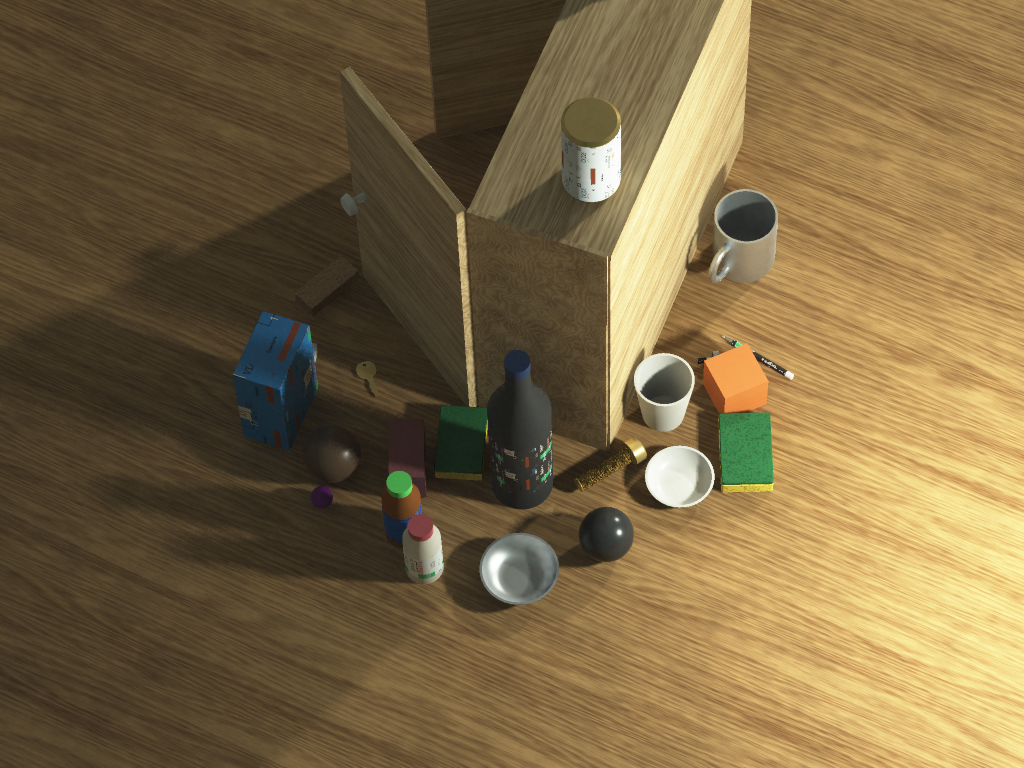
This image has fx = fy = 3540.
Q: what depth is the can located at 591,149 at
A: 3.88 m
Q: What's the distance from my viewpoint to the ball located at 606,534?
A: 4.22 m
Q: Check if the point at 607,170 is closer to camera than the point at 866,86. Reply YES or NO.
A: YES
Q: What distance is the cube located at 735,381 from the camera at?
A: 4.33 m
Q: If I'm looking through this camera, how far away is the pen located at 764,360?
A: 4.40 m
Q: How much farther from the viewer is the point at 372,47 than the point at 562,253?
A: 0.67 m
Q: Quick one: depth of the point at 971,48?
A: 4.62 m
